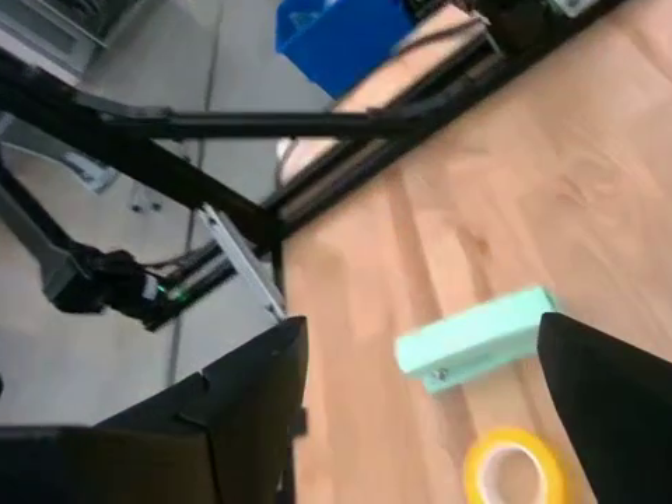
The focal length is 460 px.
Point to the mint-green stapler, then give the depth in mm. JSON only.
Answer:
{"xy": [473, 343], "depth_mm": 296}

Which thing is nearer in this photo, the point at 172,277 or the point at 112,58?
the point at 172,277

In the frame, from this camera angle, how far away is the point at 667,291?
26.8 cm

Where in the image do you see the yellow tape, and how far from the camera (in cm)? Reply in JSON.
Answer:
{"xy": [510, 469], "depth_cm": 27.9}

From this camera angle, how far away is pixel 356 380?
0.412 m

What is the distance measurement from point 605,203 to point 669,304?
0.289 feet

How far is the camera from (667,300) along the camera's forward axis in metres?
0.266

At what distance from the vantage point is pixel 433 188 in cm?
44.4

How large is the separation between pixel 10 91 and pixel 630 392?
1.567ft

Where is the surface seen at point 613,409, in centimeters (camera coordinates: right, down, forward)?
(4.7, 2.7, 7.3)

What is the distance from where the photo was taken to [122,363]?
2716 mm

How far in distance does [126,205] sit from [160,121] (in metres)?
3.561

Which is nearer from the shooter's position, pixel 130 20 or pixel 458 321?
pixel 458 321

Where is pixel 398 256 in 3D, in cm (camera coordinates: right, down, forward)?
(6.1, 0.5, 43.9)

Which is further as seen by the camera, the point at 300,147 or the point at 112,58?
the point at 112,58

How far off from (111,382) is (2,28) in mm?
3961

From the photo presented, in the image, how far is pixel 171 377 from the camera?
7.595 feet

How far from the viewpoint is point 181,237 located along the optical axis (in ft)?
9.369

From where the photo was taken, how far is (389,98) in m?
0.546
